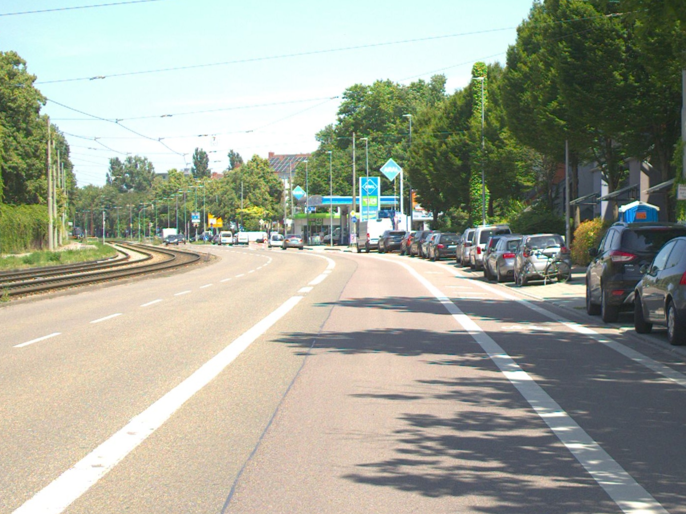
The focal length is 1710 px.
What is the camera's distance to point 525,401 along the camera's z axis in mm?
15742

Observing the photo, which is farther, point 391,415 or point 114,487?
point 391,415

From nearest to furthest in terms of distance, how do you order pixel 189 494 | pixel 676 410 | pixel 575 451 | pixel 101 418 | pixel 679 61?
pixel 189 494 → pixel 575 451 → pixel 101 418 → pixel 676 410 → pixel 679 61

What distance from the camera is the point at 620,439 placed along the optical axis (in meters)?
13.1

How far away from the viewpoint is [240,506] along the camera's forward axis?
31.3 ft

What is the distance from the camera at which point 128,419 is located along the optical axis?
13860mm

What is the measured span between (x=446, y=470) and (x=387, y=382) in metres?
6.12

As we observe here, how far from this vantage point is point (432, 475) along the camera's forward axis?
10830 millimetres

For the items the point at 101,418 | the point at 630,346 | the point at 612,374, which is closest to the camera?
the point at 101,418

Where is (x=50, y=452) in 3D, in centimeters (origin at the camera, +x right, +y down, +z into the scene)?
(-201, 134, 1190)

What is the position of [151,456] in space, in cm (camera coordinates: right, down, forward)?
(-128, 132, 1150)

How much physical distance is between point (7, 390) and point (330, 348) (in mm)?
6008

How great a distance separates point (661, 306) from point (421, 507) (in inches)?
637

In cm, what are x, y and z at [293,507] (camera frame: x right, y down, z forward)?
(-27, 136, 939)

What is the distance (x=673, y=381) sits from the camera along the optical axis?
60.1 feet

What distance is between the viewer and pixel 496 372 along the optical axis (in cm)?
1887

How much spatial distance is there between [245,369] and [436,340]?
5854 millimetres

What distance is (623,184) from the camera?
72.8 metres

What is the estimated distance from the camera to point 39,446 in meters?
12.2

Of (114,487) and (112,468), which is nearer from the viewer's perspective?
(114,487)

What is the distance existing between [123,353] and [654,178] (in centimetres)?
4281

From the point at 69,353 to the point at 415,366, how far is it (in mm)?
4789

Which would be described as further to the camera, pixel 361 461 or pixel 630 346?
pixel 630 346
